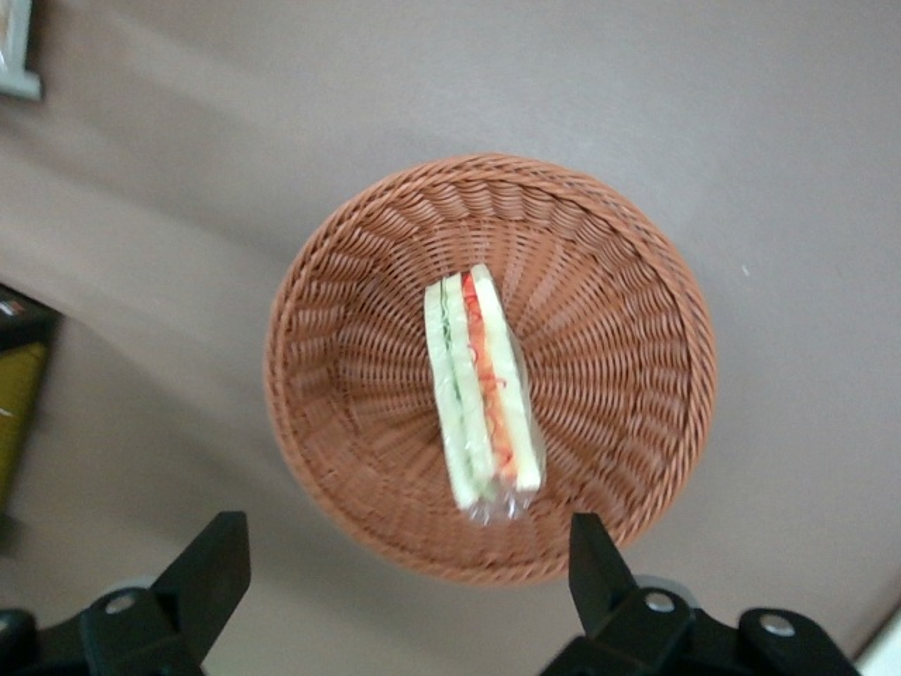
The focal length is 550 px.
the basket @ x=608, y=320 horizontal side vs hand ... Right
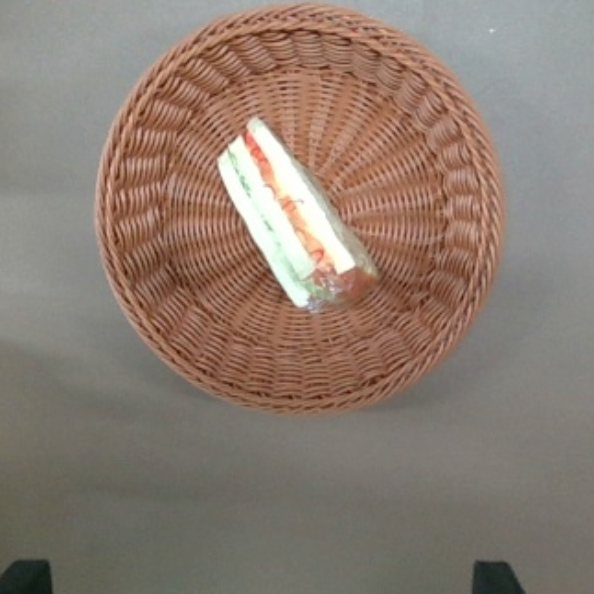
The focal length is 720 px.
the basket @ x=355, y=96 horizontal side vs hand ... Right
